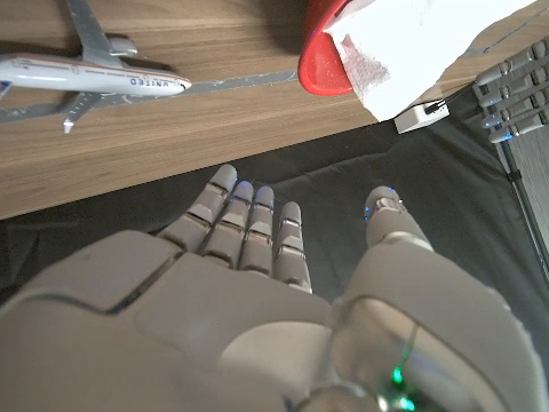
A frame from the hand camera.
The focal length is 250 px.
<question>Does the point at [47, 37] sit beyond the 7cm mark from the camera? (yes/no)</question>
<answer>Yes.</answer>
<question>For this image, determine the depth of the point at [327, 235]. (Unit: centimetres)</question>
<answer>57.8cm.</answer>
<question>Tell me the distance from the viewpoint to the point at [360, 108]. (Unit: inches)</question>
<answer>20.7in.</answer>
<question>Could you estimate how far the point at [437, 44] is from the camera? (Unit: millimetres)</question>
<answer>205mm.</answer>
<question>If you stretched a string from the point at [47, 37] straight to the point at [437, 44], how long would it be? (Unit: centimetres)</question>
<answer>27.2cm.</answer>
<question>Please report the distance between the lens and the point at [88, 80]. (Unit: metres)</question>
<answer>0.173m.</answer>
